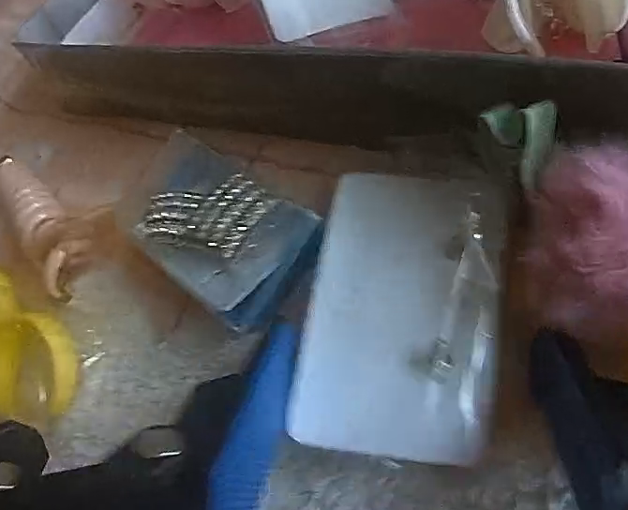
In this photo, of point 70,199 and point 166,303, the one closer to the camera is point 166,303.
Relative to the camera, point 185,466 sits at a depth of 8.0 centimeters.
From the camera's viewpoint, the farther of point 249,110 and point 486,327 is point 249,110.
